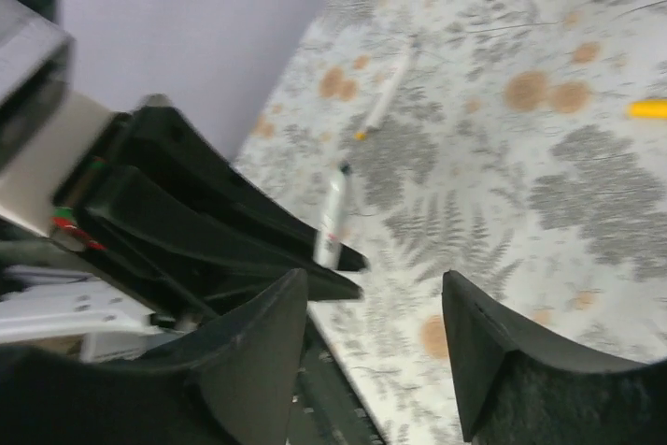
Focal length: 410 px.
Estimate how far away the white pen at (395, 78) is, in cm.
46.4
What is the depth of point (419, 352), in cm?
39.0
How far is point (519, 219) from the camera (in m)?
0.349
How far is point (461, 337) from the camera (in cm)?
11.5
